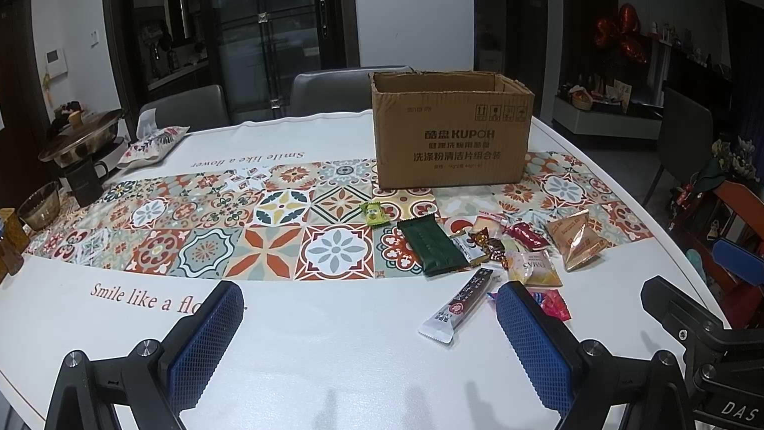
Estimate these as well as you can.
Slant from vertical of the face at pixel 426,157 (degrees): 2
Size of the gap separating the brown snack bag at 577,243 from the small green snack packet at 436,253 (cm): 11.7
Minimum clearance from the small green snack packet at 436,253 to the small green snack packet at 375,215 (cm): 2.0
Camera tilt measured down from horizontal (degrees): 37
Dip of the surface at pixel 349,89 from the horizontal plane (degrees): 60
